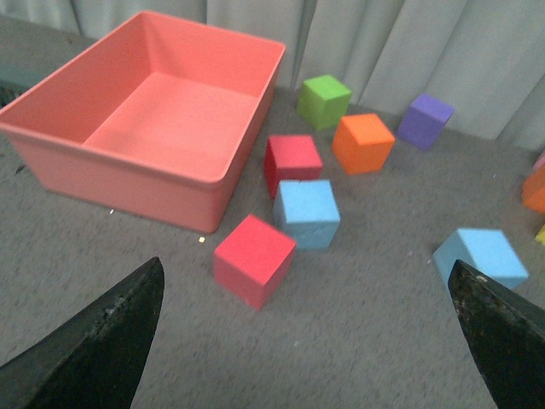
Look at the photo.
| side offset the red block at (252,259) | left 2.8 cm |
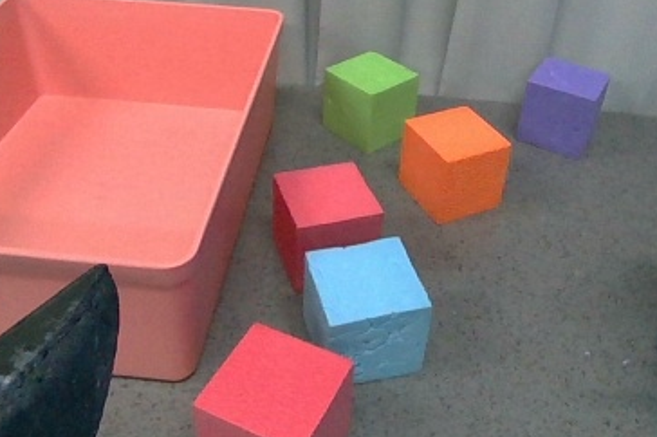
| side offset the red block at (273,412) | left 4.5 cm |
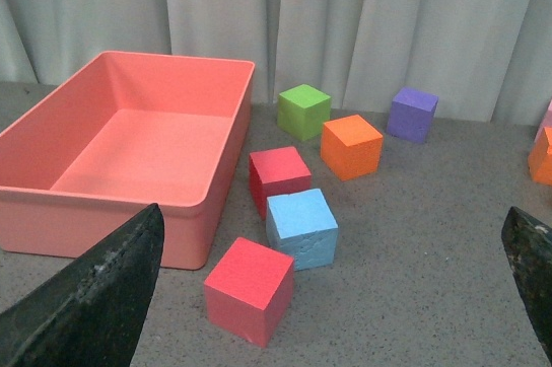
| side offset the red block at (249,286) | left 4.7 cm |
